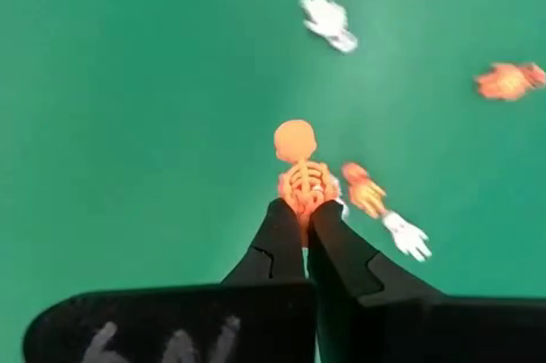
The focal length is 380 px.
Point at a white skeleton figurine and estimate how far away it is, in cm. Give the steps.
Position in the image: (326, 23)
Edge pixels: (320, 34), (340, 6)
Apparent size = √((340 − 320)² + (34 − 6)²) = 34 px
True size ≈ 2.3 cm
Depth = focal length × true size / apparent size = 380 × 2.3 / 34 = 25.7 cm
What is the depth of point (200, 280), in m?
0.273
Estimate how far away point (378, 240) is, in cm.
27.1
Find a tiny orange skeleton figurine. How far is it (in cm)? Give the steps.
Position in the image: (504, 84)
Edge pixels: (511, 64), (511, 100)
Apparent size = 100 − 64 = 36 px
True size ≈ 2.4 cm
Depth = focal length × true size / apparent size = 380 × 2.4 / 36 = 25.3 cm
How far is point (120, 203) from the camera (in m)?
0.264
